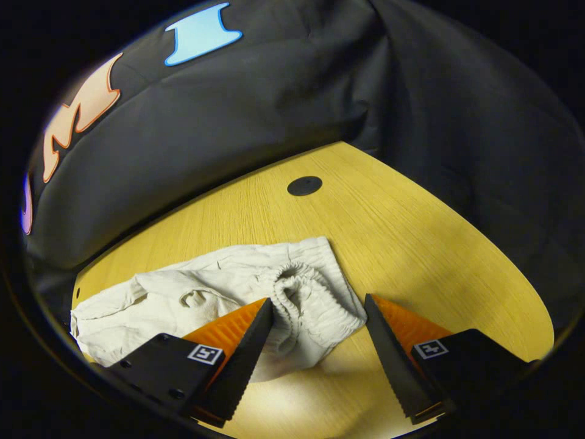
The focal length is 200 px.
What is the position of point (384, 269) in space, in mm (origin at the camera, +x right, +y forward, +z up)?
(91, 172, -56)

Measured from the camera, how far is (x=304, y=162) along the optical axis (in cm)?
37.9

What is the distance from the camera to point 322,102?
322 millimetres

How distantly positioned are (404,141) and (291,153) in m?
0.32

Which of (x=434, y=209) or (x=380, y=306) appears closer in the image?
(x=380, y=306)

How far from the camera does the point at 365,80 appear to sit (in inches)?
11.72

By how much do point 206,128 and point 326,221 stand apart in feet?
0.90

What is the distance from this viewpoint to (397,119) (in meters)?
0.39

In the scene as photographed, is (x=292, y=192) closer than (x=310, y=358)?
No

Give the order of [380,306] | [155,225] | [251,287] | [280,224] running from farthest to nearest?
1. [155,225]
2. [280,224]
3. [251,287]
4. [380,306]

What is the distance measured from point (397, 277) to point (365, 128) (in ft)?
1.28

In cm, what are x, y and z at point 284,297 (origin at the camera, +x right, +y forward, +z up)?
(-0.8, 14.0, -6.8)

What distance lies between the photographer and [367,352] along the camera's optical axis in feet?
0.36

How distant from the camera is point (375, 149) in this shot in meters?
0.44

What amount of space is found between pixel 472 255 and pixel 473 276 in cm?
3.1

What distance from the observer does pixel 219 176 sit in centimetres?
36.9

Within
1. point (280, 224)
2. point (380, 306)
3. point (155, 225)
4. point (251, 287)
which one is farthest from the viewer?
point (155, 225)

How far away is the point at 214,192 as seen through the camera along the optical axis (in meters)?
0.39

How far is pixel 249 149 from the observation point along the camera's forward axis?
0.34 m

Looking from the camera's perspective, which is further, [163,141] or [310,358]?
[163,141]

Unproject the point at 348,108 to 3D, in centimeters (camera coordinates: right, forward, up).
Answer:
(11.3, 34.3, 27.2)

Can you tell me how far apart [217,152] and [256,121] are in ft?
0.32

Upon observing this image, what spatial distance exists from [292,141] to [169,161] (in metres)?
0.25
